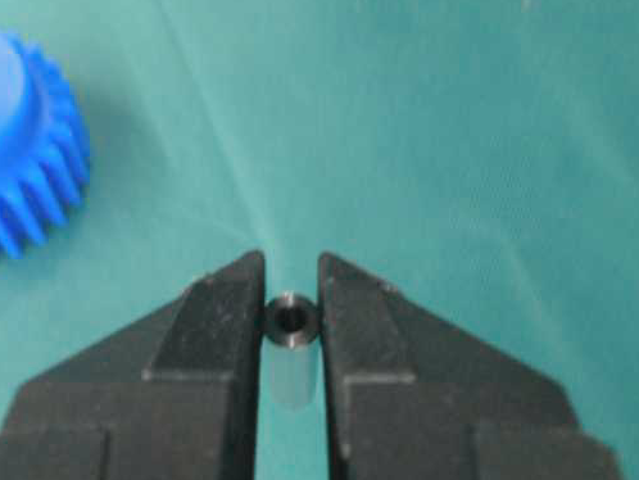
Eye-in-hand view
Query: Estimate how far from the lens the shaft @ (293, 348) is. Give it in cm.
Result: About 14.2 cm
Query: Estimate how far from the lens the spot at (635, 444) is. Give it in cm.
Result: About 25.8 cm
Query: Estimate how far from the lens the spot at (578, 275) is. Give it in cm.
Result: About 28.4 cm
